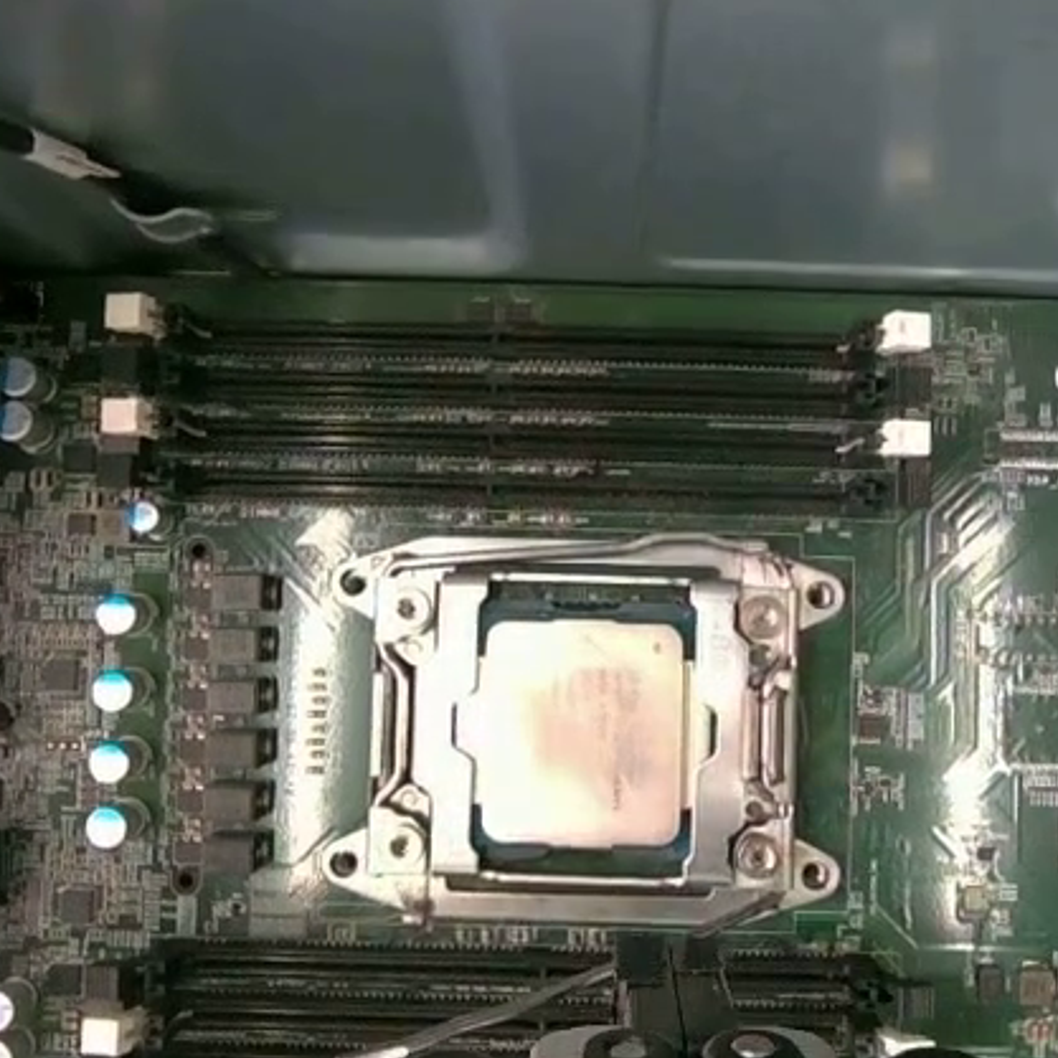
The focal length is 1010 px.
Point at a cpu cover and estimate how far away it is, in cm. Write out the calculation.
Pixel: (744, 716)
Edges: (565, 924), (575, 541)
Size in the image = √((575 - 565)² + (924 - 541)²) = 383 px
Real size ≈ 7.6 cm
Distance from the camera = focal length × real size / size in the image = 1010 × 7.6 / 383 = 20.0 cm
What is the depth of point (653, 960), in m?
0.14
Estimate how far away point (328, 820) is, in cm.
20.0
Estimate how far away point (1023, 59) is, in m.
0.13
